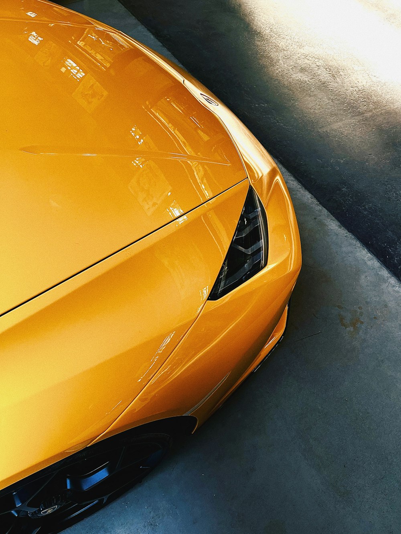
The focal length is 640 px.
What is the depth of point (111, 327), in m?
2.277
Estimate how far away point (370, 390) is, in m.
3.158
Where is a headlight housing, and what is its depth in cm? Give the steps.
Pixel: (244, 248)
Endpoints: (216, 299), (261, 203)
Apparent size = √((261 − 216)² + (299 − 203)²) = 106 px
Real size ≈ 43.0 cm
Distance from the camera = focal length × real size / apparent size = 640 × 43.0 / 106 = 259.6 cm
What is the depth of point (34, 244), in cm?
232.0
